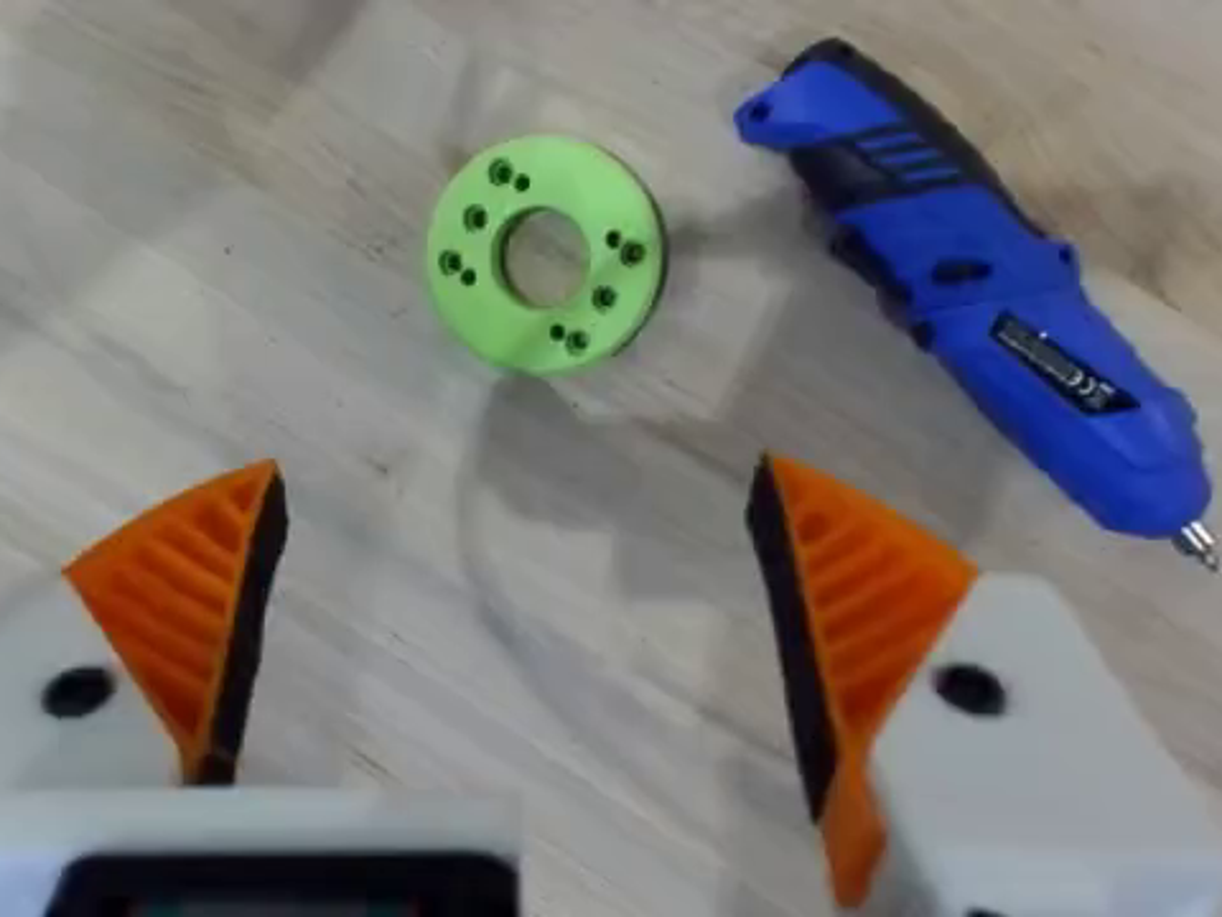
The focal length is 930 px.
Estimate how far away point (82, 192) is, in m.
0.403
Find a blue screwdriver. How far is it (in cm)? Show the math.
Position in the image: (978, 289)
Endpoints: (785, 72), (1205, 520)
Apparent size = sqrt((1205 - 785)^2 + (520 - 72)^2) = 614 px
Physical size ≈ 20.4 cm
Depth = focal length * physical size / apparent size = 930 * 20.4 / 614 = 30.9 cm
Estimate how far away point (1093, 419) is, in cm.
30.5
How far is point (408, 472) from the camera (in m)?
0.399
